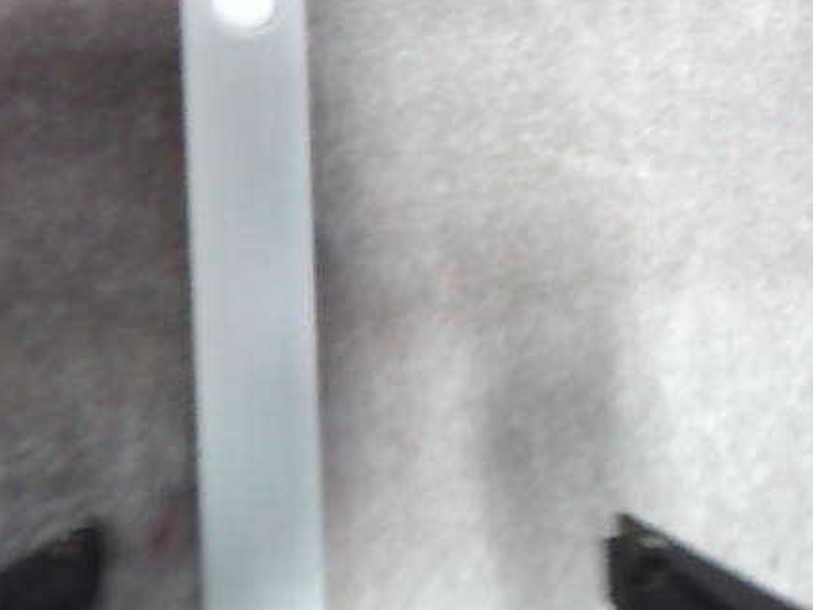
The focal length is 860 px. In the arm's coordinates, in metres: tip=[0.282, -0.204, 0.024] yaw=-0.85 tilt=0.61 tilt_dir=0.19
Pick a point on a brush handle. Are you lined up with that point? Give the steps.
Brush handle: at (253, 352)
Going straight down, the gripper lands at: (331, 543)
Error right in the image ≈ -0.016 m
Error up in the image ≈ 0.030 m
Image right, in the arm's axes = (cos(yaw), sin(yaw)) = (cos(-0.85), sin(-0.85)) = (0.660, -0.751)
Image up, in the arm's axes = (-sin(yaw), cos(yaw)) = (0.751, 0.660)
Move = error right × image right + error up × image up = -0.016 × (0.660, -0.751) + 0.030 × (0.751, 0.660) = (0.012, 0.032) m
Target = tip + move = (0.282, -0.204) + (0.012, 0.032) = (0.294, -0.172) m
Length of the move = √(0.012² + 0.032²) = 0.034 m
Lined up (within 0.02 m)? 0.034 ≥ 0.02, so no
